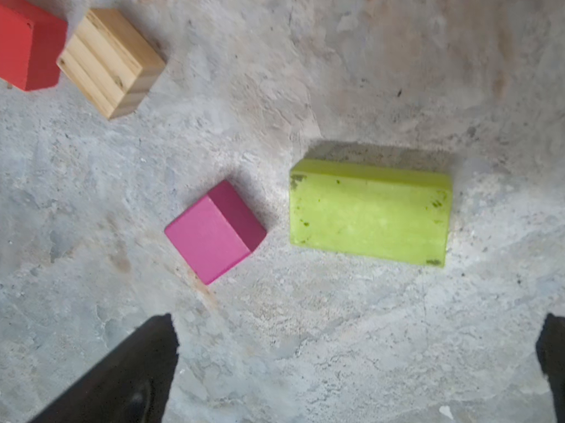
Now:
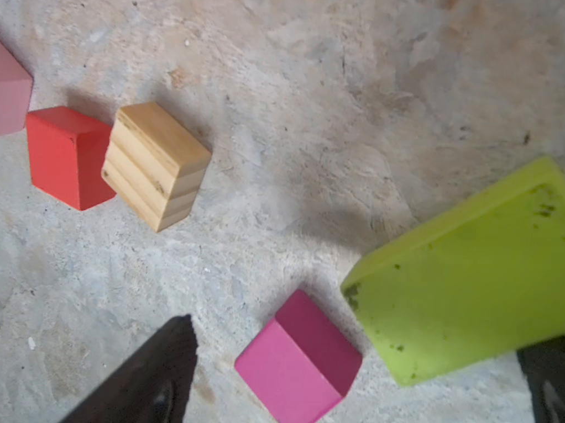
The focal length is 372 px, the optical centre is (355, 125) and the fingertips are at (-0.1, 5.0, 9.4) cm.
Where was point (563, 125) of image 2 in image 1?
[420, 89]
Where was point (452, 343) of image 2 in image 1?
[341, 237]
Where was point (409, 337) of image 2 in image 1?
[317, 220]
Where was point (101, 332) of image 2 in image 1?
[13, 210]
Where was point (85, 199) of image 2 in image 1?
[31, 82]
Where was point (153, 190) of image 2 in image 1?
[112, 83]
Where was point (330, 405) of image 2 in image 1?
[239, 259]
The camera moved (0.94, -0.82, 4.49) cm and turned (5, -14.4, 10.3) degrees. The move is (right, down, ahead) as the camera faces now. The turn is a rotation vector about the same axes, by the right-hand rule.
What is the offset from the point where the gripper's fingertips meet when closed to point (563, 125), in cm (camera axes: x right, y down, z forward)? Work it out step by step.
Match in image 1: (420, 89)
Lens distortion: small
With the camera's turn undone = (420, 89) rotated by (-5, 14.4, -10.3) degrees = (516, 99)
Shift in x = 516 - 563 = -47 px
Pixels from centre = 516 - 355 = 161 px
Depth = (focal length · move right - pixels from centre · move ahead) / shift = (372 · 0.94 - 161 · 4.49) / (-47) = (349.68 - 722.89) / (-47) = -373.21 / (-47) = 7.9 cm
Right of the camera = (x - centre x) · depth / focal length = (563 - 355) · 7.9 / 372 = 4.4 cm
Down from the camera = (y - centre y) · depth / focal length = (125 - 125) · 7.9 / 372 = 0.0 cm
Offset = (right, down, depth) - fingertips = (4.4, 0.0, 7.9) - (-0.1, 5.0, 9.4) = (4.5, -5.0, -1.5) cm
Would closing now pinch that exact spot? no
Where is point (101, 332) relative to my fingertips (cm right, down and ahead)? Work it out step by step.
Match in image 1: (13, 210)
Lens distortion: small
With the camera's turn undone = (13, 210) rotated by (-5, 14.4, -10.3) degrees = (168, 272)
Shift in x = 168 - 101 = 67 px
Pixels from centre = 168 - 355 = -187 px
Depth = (focal length · move right - pixels from centre · move ahead) / shift = (372 · 0.94 - (-187) · 4.49) / 67 = (349.68 - (-839.63)) / 67 = 1189.31 / 67 = 17.8 cm
Right of the camera ≈ -12.1 cm
Down from the camera ≈ 9.2 cm
Offset = (right, down, depth) - fingertips = (-12.1, 9.2, 17.8) - (-0.1, 5.0, 9.4) = (-12.0, 4.2, 8.4) cm
Would closing now pinch that exact spot? no
